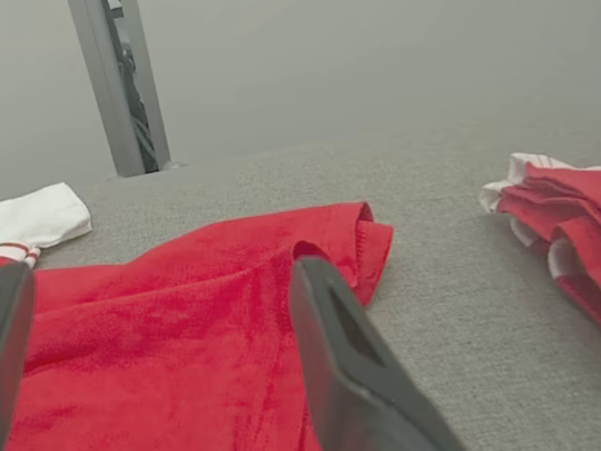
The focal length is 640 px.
From the viewpoint of this photo, the spot at pixel (525, 341) is 10.8 in away.
From the viewpoint of this photo, the spot at pixel (47, 390) is 9.9 in away.
From the viewpoint of this photo, the spot at pixel (122, 434) is 9.2 in away.
From the viewpoint of this photo, the spot at pixel (592, 372) is 10.2 in away.
From the viewpoint of this photo, the spot at pixel (353, 190) is 15.7 in away.
From the viewpoint of this photo, the spot at pixel (357, 428) is 3.4 in away.
The 3D distance between the spot at pixel (525, 341) and the spot at pixel (357, 428) comes to 8.1 in.
